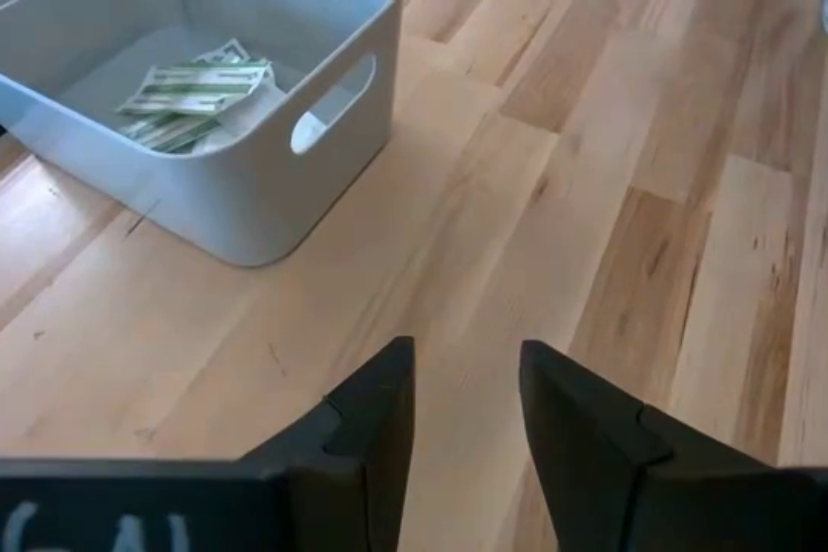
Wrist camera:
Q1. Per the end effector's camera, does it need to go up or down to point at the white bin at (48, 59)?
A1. up

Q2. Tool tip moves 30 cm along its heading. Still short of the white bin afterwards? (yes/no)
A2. no

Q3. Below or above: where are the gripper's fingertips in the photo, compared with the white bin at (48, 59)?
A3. below

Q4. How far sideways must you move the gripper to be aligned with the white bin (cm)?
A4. left by 22.0 cm

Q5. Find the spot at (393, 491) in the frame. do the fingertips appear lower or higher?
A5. higher

